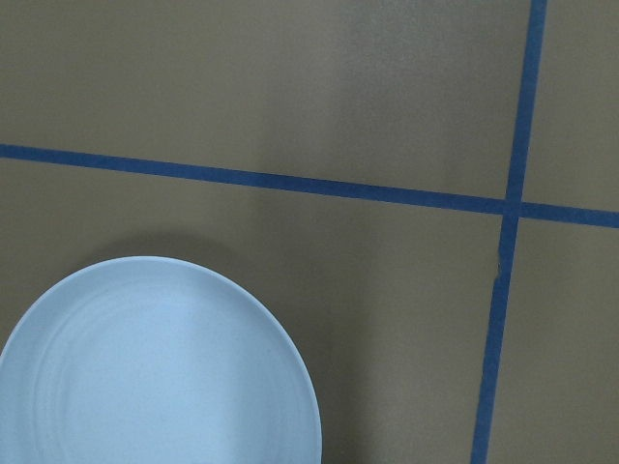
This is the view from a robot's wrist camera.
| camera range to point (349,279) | 30.1 centimeters |
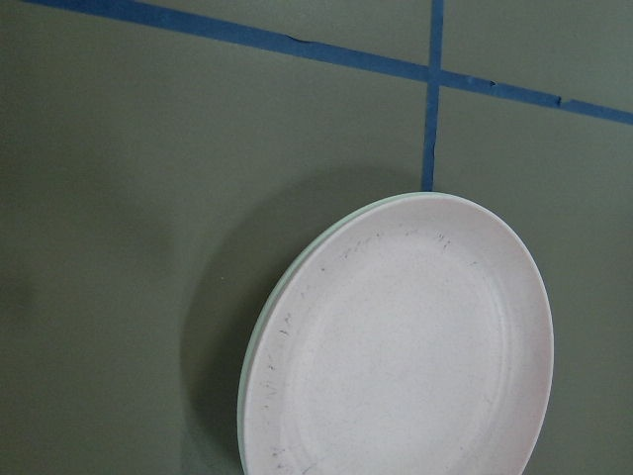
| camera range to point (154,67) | 21.8 centimeters |
